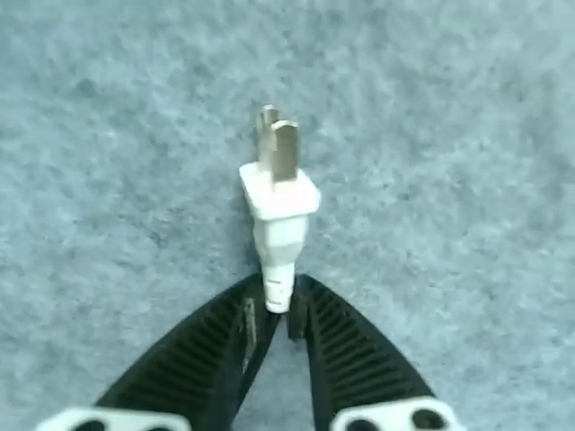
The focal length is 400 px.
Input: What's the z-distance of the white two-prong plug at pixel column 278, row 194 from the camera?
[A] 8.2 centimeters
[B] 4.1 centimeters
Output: [A]
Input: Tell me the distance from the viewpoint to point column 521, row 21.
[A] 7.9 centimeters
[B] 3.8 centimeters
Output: [A]
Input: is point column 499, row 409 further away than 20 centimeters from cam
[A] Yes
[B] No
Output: [B]
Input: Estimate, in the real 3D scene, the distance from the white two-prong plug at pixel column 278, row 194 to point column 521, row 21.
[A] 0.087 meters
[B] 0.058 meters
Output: [B]
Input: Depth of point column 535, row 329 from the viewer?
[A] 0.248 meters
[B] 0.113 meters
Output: [B]
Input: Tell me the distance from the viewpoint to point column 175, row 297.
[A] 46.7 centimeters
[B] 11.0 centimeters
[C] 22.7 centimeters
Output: [B]
